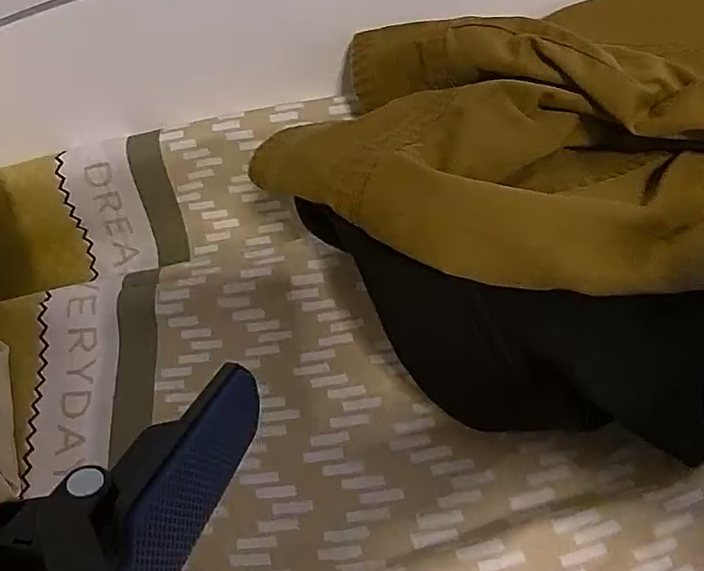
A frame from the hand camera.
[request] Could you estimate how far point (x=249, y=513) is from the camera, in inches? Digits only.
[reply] 8.2
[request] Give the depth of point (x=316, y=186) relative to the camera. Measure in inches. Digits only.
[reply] 8.9
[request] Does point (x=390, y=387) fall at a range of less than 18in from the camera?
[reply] Yes.
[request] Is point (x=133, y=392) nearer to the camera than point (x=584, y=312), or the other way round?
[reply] point (x=584, y=312)
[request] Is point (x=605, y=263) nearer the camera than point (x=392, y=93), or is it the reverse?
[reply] point (x=605, y=263)
